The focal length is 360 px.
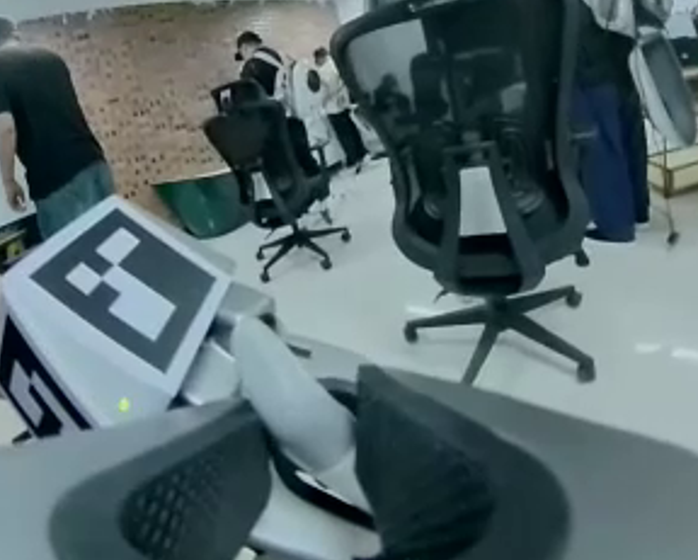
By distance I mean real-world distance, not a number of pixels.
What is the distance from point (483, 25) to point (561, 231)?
500mm

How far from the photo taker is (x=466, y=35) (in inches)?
23.54

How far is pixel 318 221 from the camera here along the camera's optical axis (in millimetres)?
2667

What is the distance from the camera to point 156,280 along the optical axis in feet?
0.41

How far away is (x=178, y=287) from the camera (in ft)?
0.43

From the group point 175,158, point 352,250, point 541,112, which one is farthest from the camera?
point 175,158

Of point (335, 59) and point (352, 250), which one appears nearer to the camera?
point (335, 59)

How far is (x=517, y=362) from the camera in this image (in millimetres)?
1214

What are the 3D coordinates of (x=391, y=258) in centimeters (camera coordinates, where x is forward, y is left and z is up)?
(211.4, -24.4, 12.1)

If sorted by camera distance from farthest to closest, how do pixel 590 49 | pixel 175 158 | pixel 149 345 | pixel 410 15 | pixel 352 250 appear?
pixel 175 158, pixel 352 250, pixel 590 49, pixel 410 15, pixel 149 345

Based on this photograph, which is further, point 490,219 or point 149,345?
point 490,219

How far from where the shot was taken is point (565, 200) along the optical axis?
78.7 cm

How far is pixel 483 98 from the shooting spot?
69.9 cm

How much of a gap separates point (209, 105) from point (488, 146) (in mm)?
3722

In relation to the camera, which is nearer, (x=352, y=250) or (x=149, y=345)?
(x=149, y=345)

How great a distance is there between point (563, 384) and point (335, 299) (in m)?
1.11

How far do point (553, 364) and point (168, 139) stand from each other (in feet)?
12.12

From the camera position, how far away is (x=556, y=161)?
2.460 feet

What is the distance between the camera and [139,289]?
0.12m

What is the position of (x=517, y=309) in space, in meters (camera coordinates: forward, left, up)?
(1.232, -0.574, -0.113)

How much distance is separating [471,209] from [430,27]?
40.2 centimetres

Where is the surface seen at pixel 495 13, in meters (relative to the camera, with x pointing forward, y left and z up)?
(0.548, -0.289, 0.480)

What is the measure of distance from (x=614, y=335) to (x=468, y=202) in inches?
32.87
